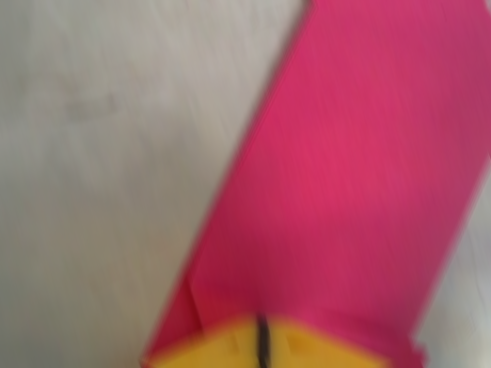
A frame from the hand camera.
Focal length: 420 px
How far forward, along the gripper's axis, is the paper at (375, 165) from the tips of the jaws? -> 3.0 centimeters
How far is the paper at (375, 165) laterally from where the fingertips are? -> 2.8 centimeters to the right
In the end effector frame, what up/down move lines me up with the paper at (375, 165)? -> 3.1 centimeters up
